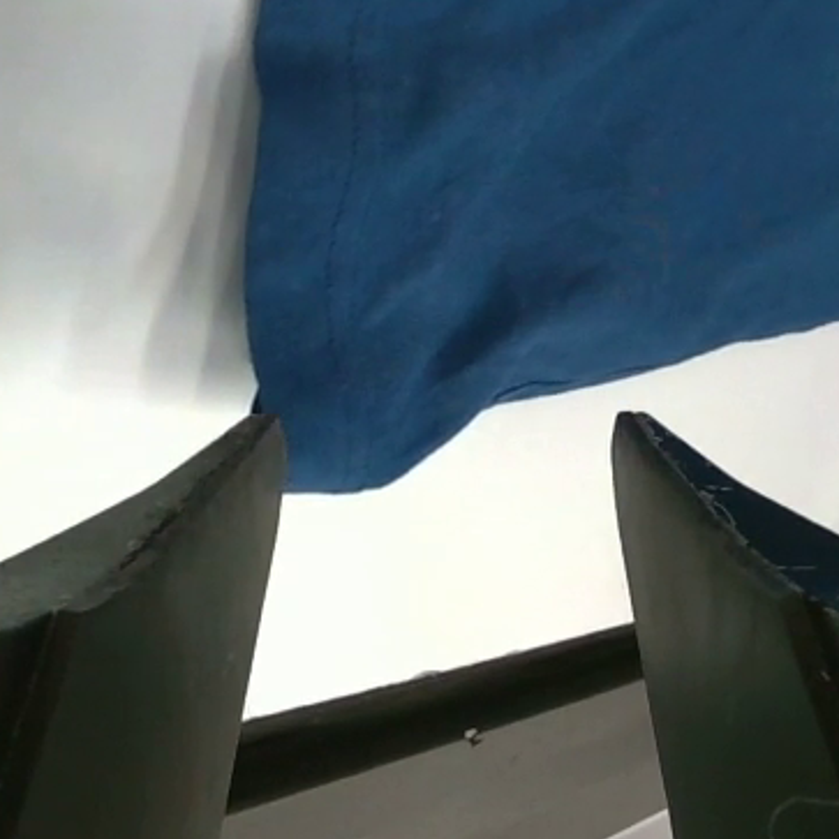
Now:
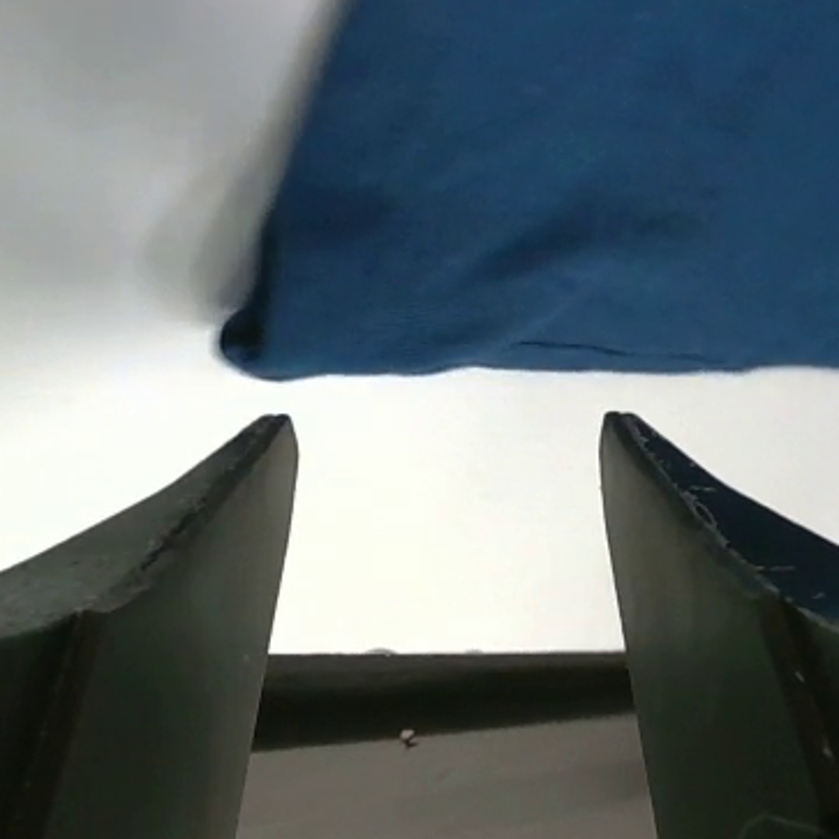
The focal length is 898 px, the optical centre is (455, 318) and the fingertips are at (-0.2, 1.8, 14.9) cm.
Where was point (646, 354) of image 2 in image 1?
[588, 377]
